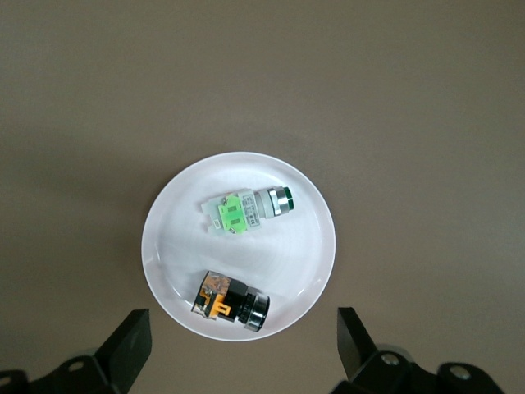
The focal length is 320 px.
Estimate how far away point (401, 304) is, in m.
0.353
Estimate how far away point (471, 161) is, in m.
0.346
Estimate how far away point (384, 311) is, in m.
0.351
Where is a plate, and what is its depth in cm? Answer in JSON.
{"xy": [283, 258], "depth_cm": 32.4}
